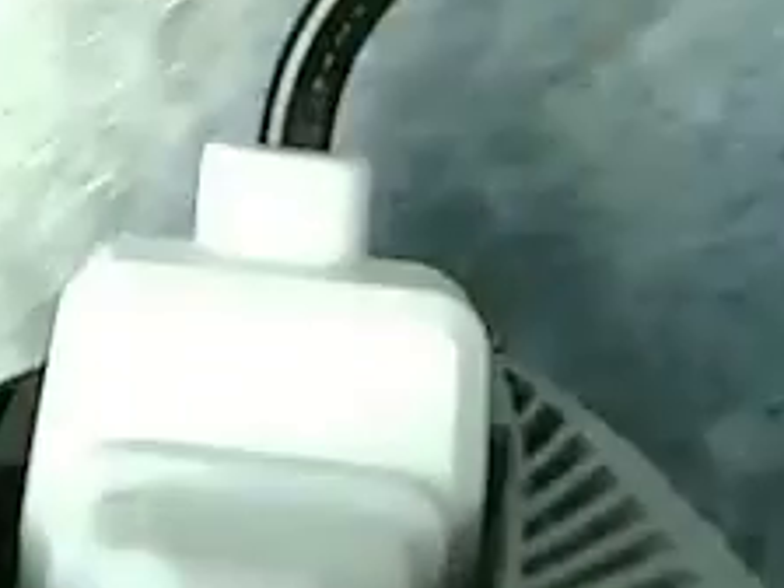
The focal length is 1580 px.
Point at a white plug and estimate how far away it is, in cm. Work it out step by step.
Position in the image: (260, 446)
Opposite edges: (27, 506), (453, 567)
Size in the image = √((453 - 27)² + (567 - 506)²) = 430 px
True size ≈ 2.8 cm
Distance = focal length × true size / size in the image = 1580 × 2.8 / 430 = 10.3 cm
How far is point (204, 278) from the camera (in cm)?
10.7
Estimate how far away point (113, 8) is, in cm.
12.6
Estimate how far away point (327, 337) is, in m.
0.106
